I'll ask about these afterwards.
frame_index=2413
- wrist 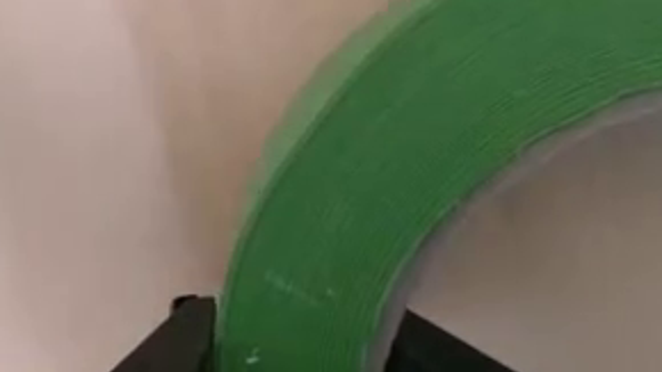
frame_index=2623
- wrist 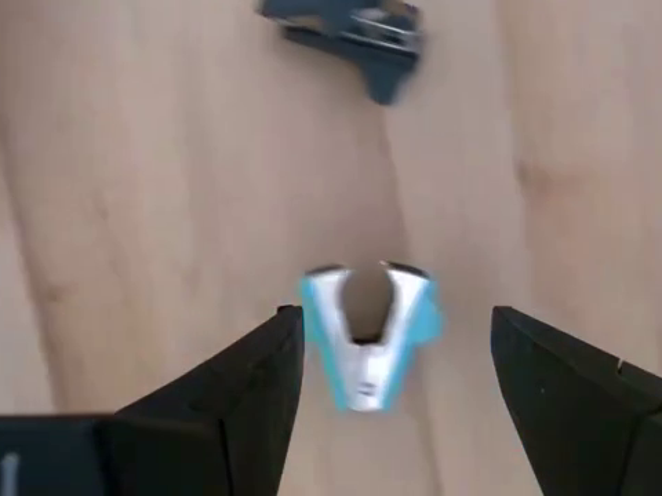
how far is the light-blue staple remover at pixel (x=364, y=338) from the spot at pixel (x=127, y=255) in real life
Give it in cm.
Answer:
Roughly 9.2 centimetres.
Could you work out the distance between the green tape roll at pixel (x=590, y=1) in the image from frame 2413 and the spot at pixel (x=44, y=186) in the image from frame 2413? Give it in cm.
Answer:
Roughly 8.2 centimetres.
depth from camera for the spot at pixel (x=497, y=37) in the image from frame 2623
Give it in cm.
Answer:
Roughly 16.3 centimetres.
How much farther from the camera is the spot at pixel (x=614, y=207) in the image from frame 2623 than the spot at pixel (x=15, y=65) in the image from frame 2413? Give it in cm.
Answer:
5.5 centimetres.
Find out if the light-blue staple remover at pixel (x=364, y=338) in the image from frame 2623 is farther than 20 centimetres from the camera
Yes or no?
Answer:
No.
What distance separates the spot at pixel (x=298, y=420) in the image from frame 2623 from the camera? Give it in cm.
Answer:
Roughly 16.9 centimetres.
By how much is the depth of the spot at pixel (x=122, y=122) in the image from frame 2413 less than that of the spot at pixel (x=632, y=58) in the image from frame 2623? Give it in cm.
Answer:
5.0 centimetres.
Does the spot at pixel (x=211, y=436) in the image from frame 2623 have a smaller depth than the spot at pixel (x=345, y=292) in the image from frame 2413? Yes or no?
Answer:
Yes.
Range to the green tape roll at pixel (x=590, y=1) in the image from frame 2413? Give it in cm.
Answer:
Roughly 8.0 centimetres.
